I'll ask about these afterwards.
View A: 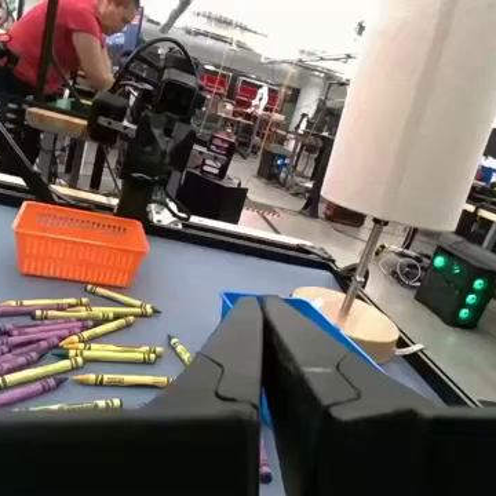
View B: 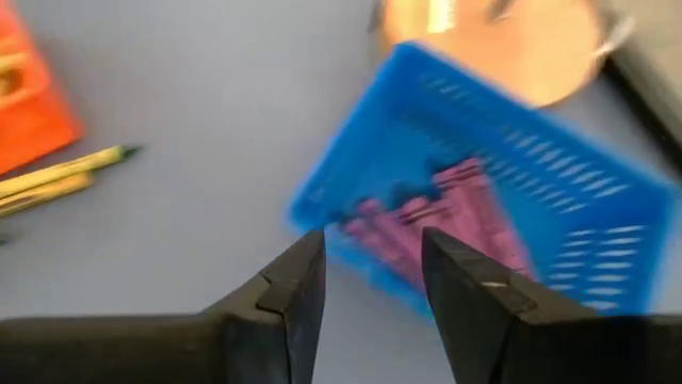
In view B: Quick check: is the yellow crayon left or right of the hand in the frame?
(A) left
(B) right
A
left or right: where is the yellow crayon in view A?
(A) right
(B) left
B
